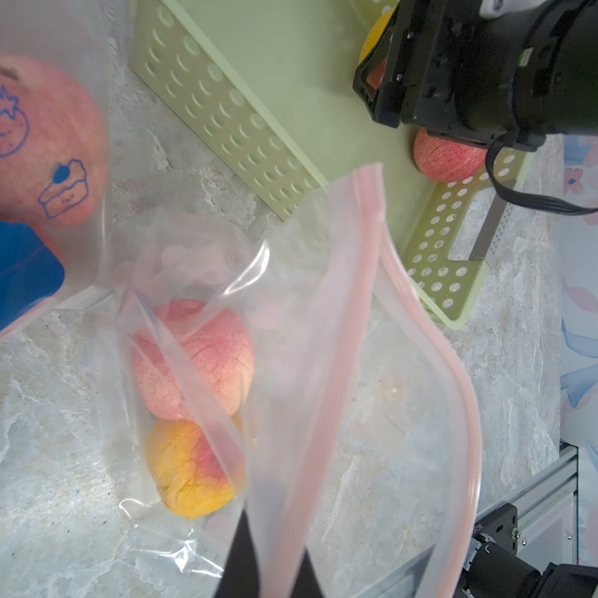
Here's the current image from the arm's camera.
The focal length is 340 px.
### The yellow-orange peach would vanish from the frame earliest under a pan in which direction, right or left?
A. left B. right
B. right

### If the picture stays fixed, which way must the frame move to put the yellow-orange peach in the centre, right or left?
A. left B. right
A. left

